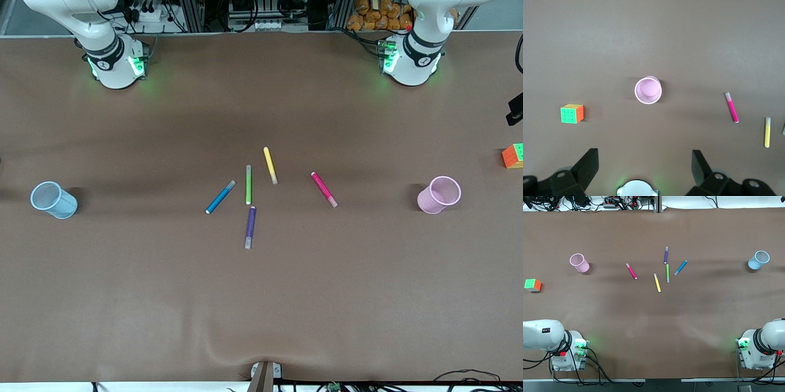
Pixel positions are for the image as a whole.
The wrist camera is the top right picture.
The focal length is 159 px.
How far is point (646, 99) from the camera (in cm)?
57.5
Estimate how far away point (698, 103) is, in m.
0.629
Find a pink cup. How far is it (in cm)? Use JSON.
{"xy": [648, 90], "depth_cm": 61.7}
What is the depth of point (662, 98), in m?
0.630
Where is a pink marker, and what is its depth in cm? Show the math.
Pixel: (732, 107)
Opposite edges: (726, 92), (736, 122)
Size in pixels = √((736 - 726)² + (122 - 92)²) = 32 px
True size ≈ 13.0 cm
Distance from the camera = focal length × true size / size in pixels = 159 × 13.0 / 32 = 64.6 cm
